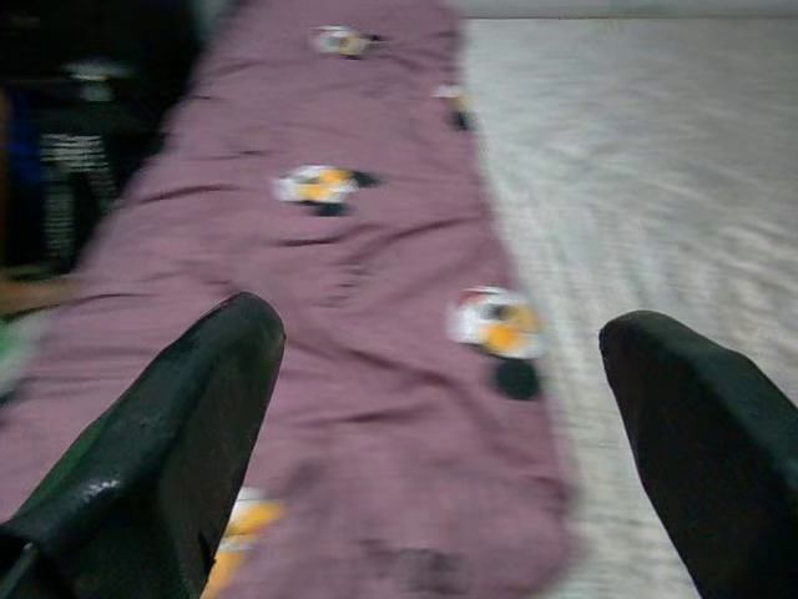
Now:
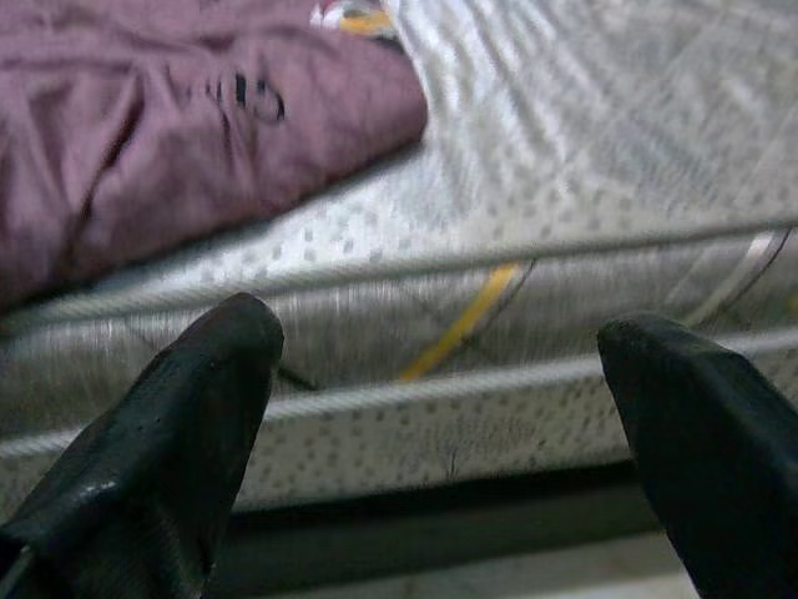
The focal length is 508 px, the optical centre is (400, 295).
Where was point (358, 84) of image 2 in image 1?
[526, 532]
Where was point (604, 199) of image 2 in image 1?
out of view
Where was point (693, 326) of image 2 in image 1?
out of view
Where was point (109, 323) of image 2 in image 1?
out of view
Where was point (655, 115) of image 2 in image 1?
out of view
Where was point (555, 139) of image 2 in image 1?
hidden
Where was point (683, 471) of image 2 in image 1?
on the gripper
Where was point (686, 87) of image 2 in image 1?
out of view
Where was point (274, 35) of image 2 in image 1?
[430, 379]
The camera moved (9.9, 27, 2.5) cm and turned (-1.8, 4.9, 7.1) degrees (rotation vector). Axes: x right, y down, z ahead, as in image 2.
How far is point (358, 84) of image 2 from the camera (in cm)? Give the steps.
Match in image 1: (526, 532)
Lens distortion: small
Without the rotation = (526, 532) rotated by (1.8, -4.9, -7.1) degrees = (506, 494)
Parallax in y = 494 - 84 = 410 px
Pixels from centre = 494 - 295 = 199 px
Depth = (focal length · move down - pixels from centre · move ahead) / parallax = (508 · 27 - 199 · 2.5) / 410 = (13716 - 497.5) / 410 = 13218.5 / 410 = 32.2 cm
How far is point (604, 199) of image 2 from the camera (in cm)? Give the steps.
Match in image 1: out of view, so can't triangulate
Depth ≈ 31.1 cm
